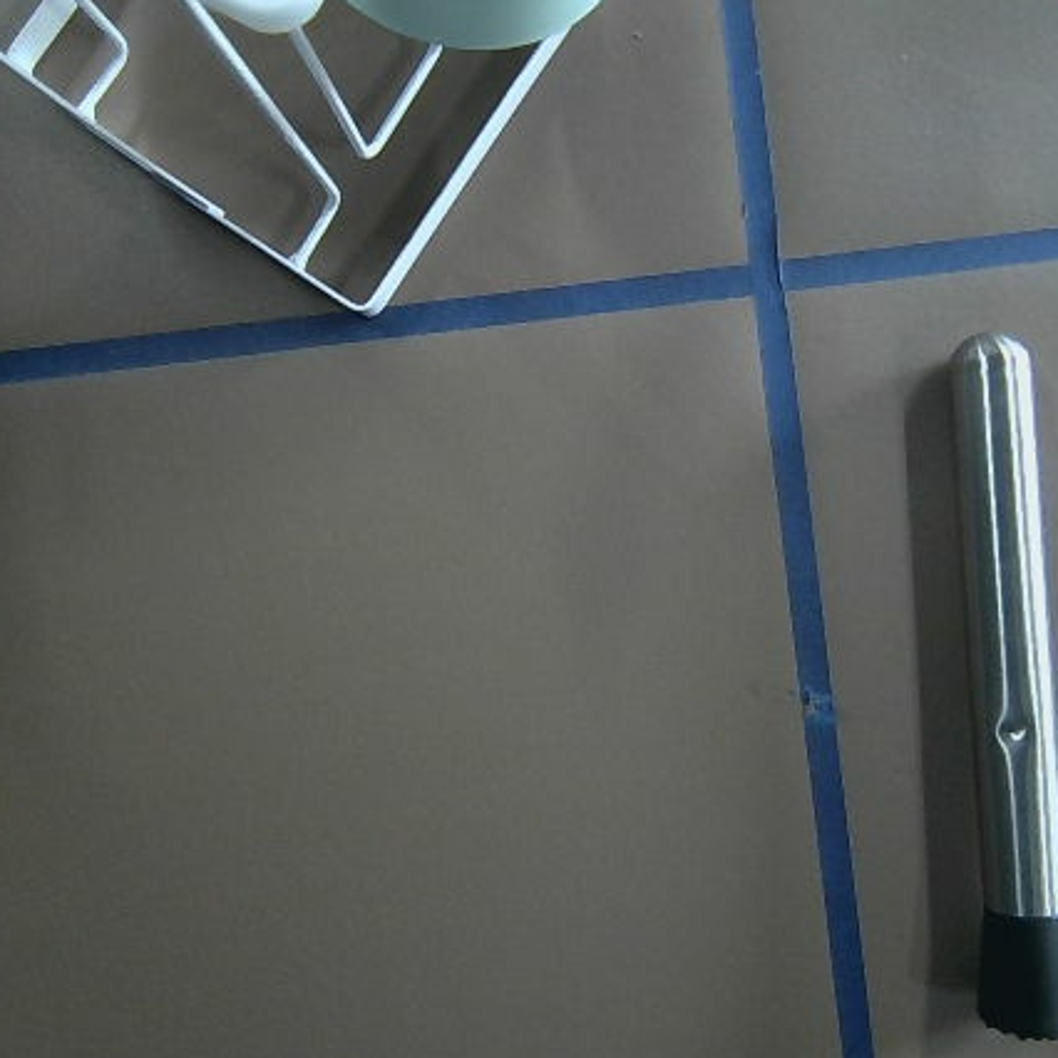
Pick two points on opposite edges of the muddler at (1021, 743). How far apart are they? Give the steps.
True span: about 21.3 cm
Edges: (1004, 335), (1035, 1040)
Apparent span = sqrt((1035 - 1004)^2 + (1040 - 335)^2) = 706 px
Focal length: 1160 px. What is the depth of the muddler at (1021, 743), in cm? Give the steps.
Distance = focal length * true span / apparent span = 1160 * 21.3 / 706 = 35.0 cm
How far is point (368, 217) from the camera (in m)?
0.351
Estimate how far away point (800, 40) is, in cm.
35.5
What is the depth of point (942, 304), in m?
0.357
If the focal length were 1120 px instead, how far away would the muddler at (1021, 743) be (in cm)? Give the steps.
Distance = focal length * true span / apparent span = 1120 * 21.3 / 706 = 33.8 cm
